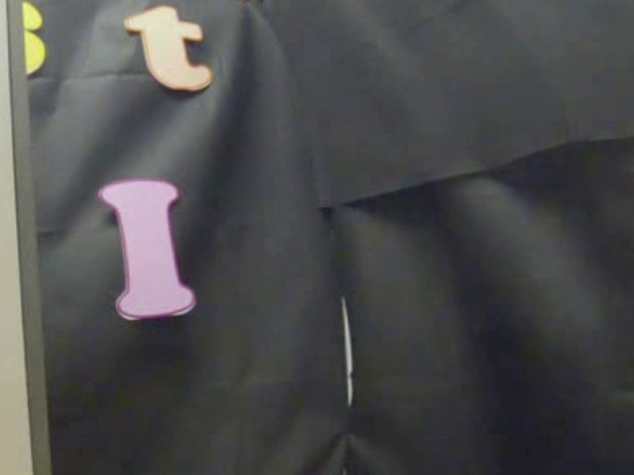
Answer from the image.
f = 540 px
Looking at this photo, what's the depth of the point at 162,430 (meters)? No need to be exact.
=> 0.91 meters.
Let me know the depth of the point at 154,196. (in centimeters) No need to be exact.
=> 98 centimeters.
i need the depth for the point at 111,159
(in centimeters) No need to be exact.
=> 97 centimeters.
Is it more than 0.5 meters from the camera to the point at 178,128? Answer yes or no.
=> Yes.
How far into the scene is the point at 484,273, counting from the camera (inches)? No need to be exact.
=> 38 inches.
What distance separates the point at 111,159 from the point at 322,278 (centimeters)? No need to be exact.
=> 54 centimeters.
